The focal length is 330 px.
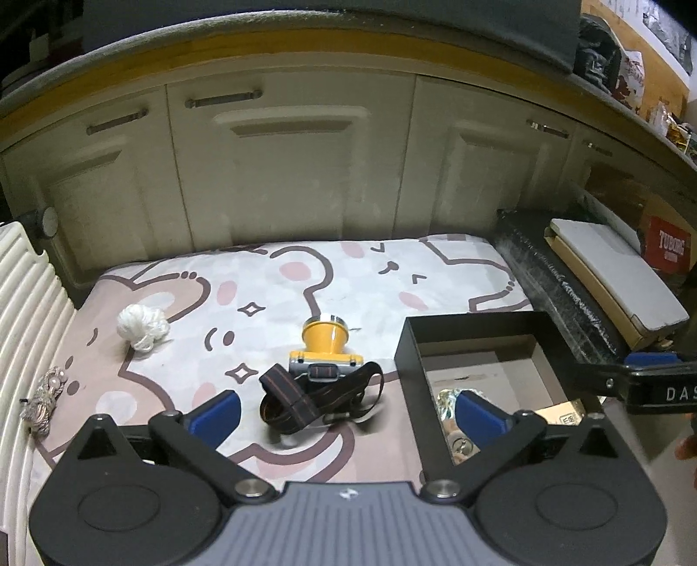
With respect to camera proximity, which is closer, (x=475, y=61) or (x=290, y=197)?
(x=475, y=61)

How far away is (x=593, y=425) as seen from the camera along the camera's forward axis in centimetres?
7.3

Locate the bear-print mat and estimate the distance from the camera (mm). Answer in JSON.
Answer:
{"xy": [357, 279], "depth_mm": 466}

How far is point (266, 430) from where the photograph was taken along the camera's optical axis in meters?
0.300

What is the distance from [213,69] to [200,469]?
441 mm

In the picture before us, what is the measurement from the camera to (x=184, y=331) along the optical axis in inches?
14.92

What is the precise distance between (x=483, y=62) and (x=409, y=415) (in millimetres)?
480

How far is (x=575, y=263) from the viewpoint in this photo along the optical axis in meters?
0.392

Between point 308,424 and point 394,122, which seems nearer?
point 308,424

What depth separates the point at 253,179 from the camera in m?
0.440

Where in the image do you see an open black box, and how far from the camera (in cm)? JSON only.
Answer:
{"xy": [479, 344], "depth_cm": 37.8}

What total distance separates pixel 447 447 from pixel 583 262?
0.353 m

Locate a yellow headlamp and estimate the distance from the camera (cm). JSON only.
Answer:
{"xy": [325, 348], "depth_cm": 32.6}

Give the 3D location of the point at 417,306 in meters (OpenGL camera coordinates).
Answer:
(0.095, 0.015, -0.438)

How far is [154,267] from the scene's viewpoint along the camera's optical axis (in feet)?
1.495

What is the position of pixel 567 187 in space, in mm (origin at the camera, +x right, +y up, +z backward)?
(462, 275, -532)

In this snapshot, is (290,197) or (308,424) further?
(290,197)

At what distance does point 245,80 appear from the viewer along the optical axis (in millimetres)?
328

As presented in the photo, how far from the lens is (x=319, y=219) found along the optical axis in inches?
20.21

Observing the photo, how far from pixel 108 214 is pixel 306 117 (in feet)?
1.162

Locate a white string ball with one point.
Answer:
(142, 327)

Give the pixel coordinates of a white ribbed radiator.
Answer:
[22, 340]
